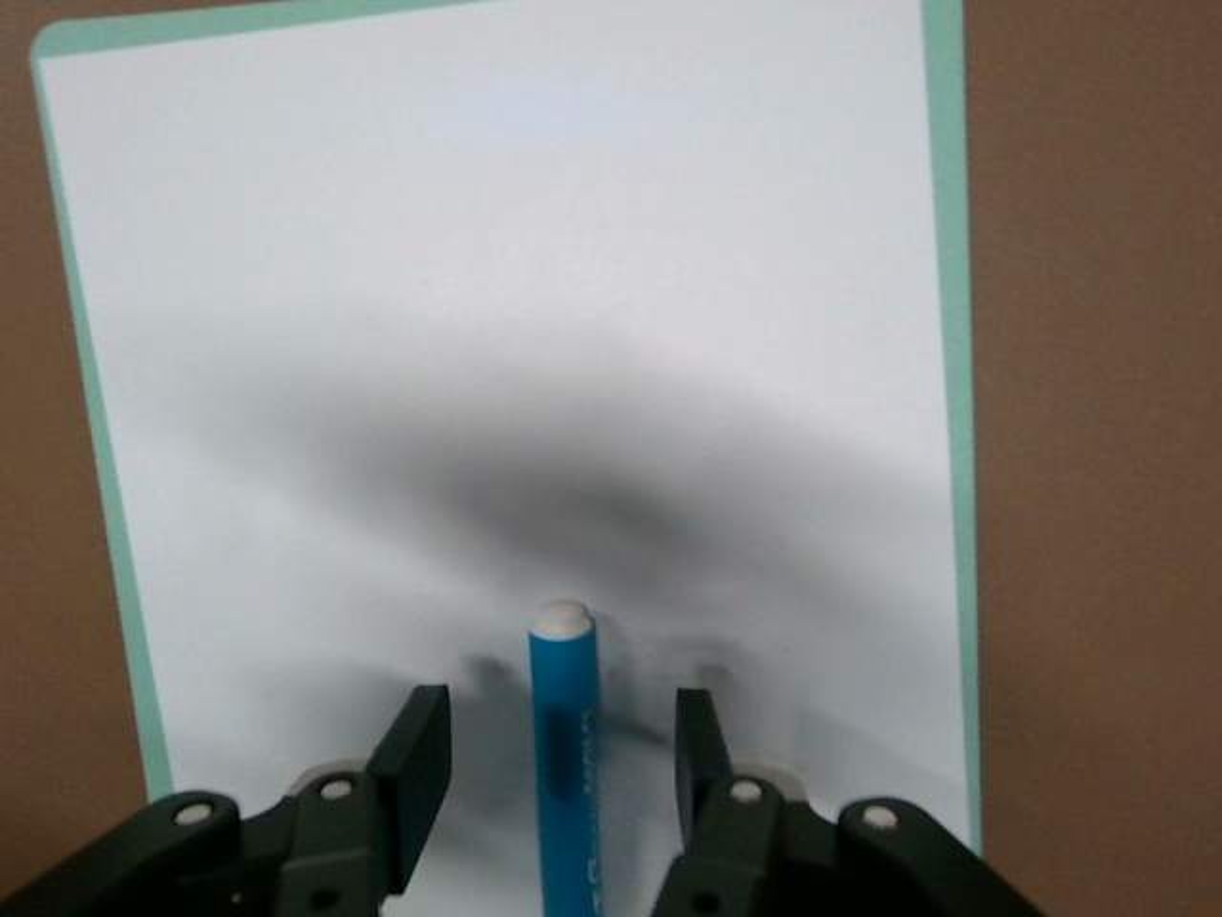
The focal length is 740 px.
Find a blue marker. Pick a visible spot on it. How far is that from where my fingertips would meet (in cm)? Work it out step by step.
Where the fingertips would meet: pixel (567, 731), depth ≈ 16.4 cm
Blue marker: pixel (562, 635), depth ≈ 18.0 cm
Ahead = object depth − fingertip depth = 18.0 − 16.4 = 1.6 cm
Right of the fingertips ≈ -0.2 cm
Down from the fingertips ≈ -1.8 cm
Straight-line distance = √(ahead² + right² + down²) = √(1.6² + (-0.2)² + (-1.8)²) = 2.4 cm
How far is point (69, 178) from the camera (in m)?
0.179
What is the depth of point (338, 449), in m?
0.185
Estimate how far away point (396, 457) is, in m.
0.184
